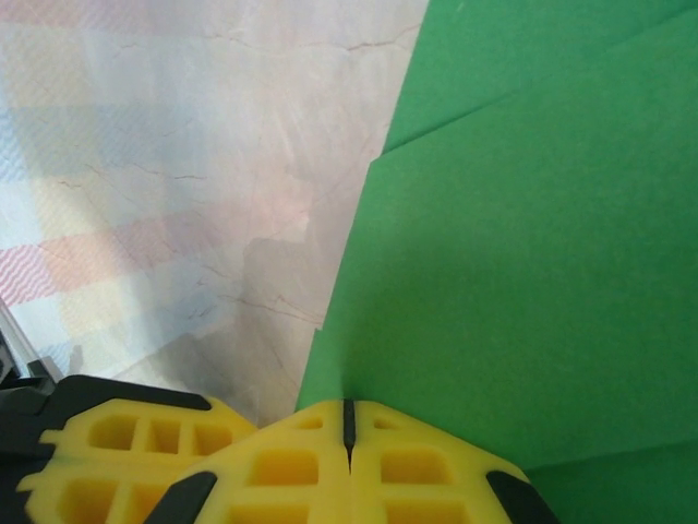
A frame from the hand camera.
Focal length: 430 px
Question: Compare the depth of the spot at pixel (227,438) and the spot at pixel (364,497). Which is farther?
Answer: the spot at pixel (227,438)

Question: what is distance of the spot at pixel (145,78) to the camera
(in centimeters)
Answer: 12 cm

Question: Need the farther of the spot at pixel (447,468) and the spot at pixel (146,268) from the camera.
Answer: the spot at pixel (146,268)

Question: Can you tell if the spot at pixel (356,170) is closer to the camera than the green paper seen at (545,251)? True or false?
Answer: false

